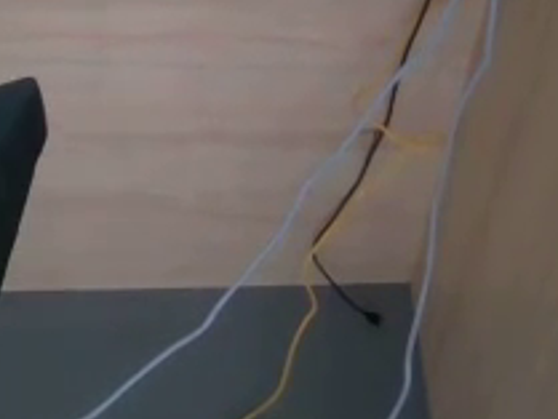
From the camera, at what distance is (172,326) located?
49.68 inches

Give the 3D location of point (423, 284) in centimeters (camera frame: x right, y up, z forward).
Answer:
(19.7, -10.1, 121.7)

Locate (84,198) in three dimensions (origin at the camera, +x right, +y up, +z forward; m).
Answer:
(-0.246, 0.015, 1.147)

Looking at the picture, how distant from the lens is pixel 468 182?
3.287 feet

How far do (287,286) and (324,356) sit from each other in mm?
118

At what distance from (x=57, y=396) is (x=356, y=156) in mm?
503

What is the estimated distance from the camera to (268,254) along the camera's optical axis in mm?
1254

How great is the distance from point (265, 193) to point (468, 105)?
297mm

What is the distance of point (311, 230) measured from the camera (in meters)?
1.22

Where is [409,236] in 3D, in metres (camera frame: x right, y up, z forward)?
(0.180, -0.036, 1.219)

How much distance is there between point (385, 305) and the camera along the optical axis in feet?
4.22

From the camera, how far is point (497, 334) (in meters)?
0.92

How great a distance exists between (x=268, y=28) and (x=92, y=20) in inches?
7.26

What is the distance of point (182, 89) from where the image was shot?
3.308 ft

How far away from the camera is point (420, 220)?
1.19 metres

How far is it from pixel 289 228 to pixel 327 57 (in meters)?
0.30

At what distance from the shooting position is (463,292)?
1030mm
